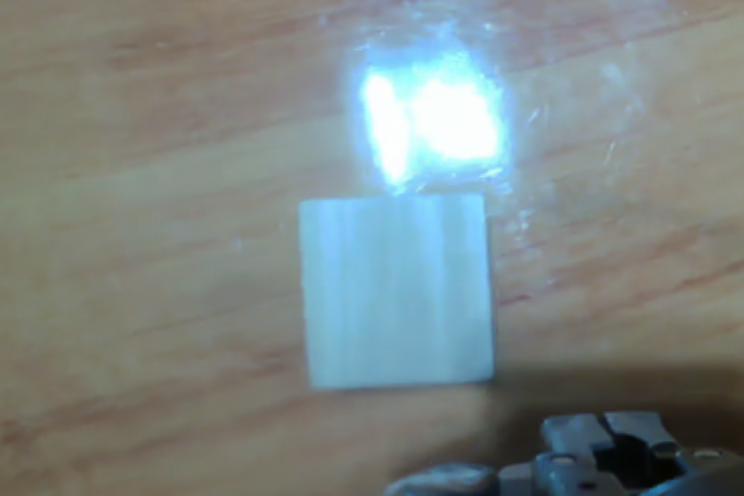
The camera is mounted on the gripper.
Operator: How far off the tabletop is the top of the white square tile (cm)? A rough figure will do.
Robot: 6
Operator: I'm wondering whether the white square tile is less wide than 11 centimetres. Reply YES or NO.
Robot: YES
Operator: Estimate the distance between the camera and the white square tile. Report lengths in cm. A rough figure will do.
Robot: 29
